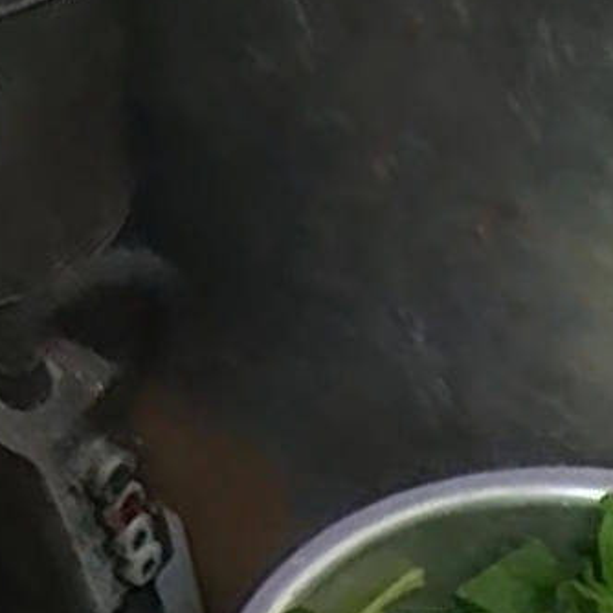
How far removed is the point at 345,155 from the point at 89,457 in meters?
0.196

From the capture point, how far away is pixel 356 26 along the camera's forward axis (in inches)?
25.67

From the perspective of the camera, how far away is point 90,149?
28.13 inches

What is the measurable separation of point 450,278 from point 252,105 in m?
0.128

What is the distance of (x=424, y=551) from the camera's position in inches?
26.26

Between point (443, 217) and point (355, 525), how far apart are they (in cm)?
15.1

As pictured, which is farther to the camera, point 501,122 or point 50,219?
point 50,219

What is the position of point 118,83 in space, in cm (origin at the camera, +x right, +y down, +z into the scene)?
(-9.2, -10.8, 69.5)

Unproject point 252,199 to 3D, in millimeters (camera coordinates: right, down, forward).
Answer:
(-28, -53, 719)

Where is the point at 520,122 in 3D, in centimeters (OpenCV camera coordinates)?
(9.0, -7.8, 63.3)

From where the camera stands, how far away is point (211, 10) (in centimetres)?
68.0

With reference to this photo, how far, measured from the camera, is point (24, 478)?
29.04 inches

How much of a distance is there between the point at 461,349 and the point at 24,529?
25.3 cm

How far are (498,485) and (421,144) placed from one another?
6.43 inches

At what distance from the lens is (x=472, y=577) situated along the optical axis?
68.0 cm

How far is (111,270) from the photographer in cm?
67.8

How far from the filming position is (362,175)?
0.695 meters

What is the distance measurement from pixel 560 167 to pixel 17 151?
0.252 metres

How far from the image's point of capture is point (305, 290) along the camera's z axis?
2.417 ft

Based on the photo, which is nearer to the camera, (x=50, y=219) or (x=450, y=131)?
(x=450, y=131)
